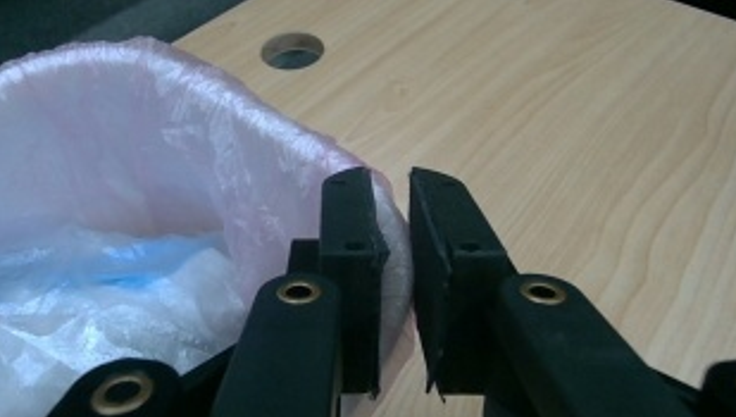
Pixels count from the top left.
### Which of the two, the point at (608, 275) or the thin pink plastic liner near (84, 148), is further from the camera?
My answer is the point at (608, 275).

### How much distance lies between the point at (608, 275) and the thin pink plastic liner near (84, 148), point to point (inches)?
My estimate is 9.9 in.

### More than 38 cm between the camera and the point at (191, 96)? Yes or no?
No.

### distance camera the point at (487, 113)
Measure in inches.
The camera is 14.0 in from the point at (487, 113).

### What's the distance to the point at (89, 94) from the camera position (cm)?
16.1 cm, roughly.

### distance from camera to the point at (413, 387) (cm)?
Looks like 24.0 cm.

